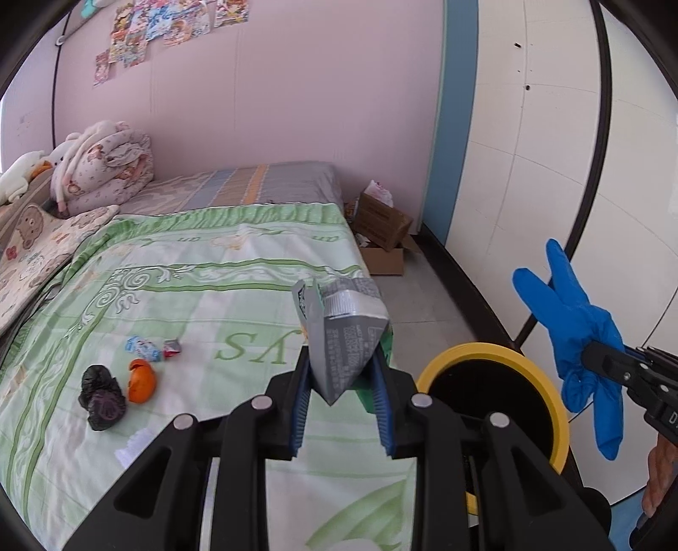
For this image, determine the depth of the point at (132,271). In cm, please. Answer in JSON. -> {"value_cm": 47.5}
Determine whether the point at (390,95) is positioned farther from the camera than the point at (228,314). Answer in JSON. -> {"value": true}
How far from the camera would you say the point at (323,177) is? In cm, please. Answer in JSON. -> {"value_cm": 107.8}
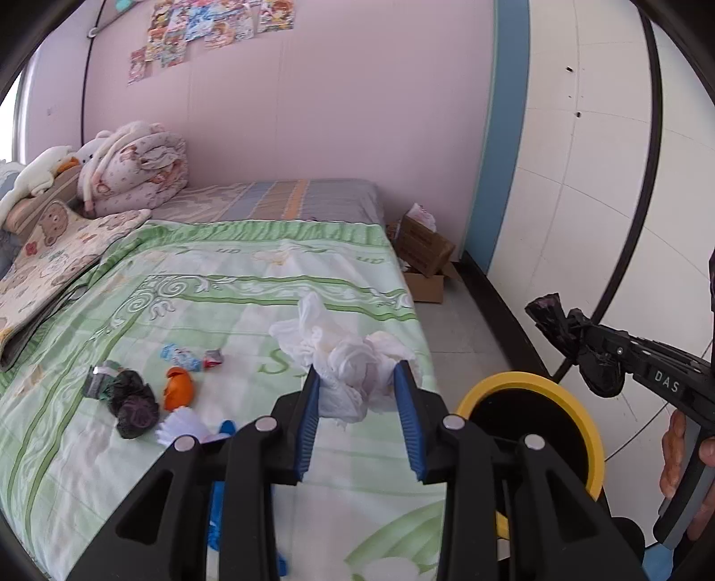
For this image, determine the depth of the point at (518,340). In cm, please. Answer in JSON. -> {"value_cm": 106.1}
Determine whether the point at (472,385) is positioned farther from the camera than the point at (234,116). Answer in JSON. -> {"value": false}
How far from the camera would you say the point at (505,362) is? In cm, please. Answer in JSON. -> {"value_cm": 114.6}
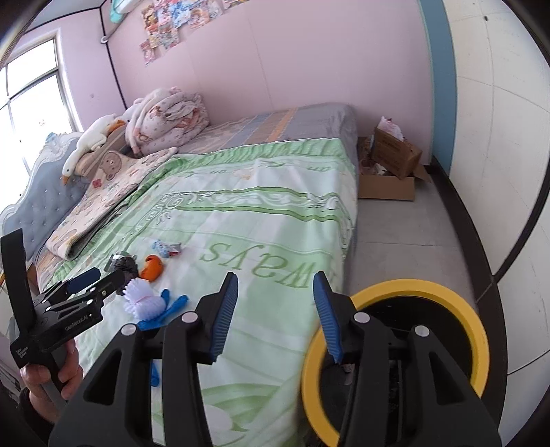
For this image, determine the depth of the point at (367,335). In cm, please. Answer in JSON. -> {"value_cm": 6.8}
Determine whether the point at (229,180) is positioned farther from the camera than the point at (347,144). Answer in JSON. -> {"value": false}
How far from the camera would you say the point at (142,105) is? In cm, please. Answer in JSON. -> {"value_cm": 122.3}
